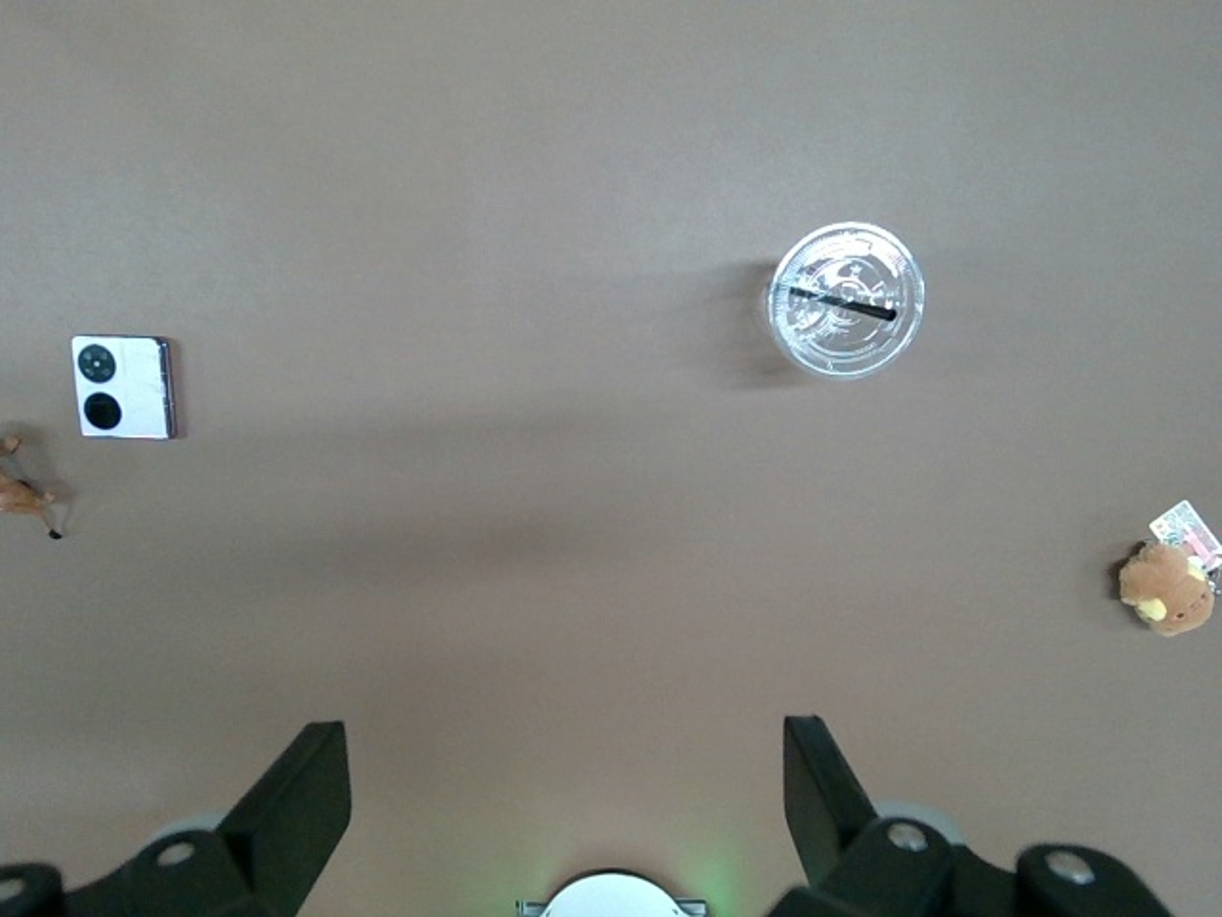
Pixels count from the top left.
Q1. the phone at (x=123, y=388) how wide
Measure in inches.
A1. 3.2 inches or so.

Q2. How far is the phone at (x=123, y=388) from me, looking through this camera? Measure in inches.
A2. The camera is 24.0 inches from the phone at (x=123, y=388).

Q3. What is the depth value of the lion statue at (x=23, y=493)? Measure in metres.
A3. 0.630 metres from the camera.

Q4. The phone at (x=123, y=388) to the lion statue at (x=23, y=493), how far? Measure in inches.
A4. ~5.3 inches

